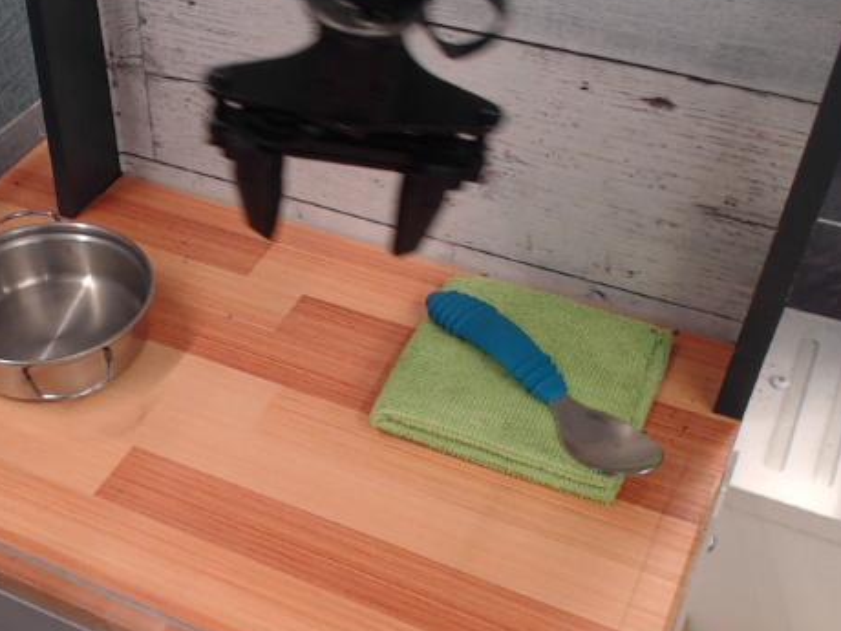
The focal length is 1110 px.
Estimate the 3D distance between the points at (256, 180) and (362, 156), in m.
0.040
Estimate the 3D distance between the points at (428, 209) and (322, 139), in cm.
4.7
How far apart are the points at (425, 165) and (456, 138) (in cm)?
1.4
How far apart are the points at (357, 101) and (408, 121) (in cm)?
2.0
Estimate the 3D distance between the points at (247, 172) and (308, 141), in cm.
2.5
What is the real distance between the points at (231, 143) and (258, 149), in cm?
1.7
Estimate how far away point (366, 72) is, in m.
0.362
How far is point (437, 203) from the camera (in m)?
0.405
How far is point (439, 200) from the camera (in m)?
0.404
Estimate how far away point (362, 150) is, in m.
0.401
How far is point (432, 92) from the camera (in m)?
0.387
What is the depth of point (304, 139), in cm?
40.0
